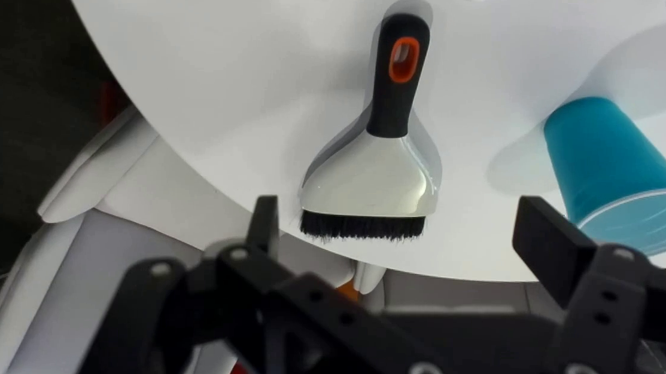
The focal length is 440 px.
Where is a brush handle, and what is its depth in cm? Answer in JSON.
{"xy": [403, 39], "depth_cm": 31.6}
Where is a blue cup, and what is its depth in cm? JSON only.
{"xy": [627, 194], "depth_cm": 30.1}
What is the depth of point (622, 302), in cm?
8.9
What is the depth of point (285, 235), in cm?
103.4
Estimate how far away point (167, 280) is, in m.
0.103
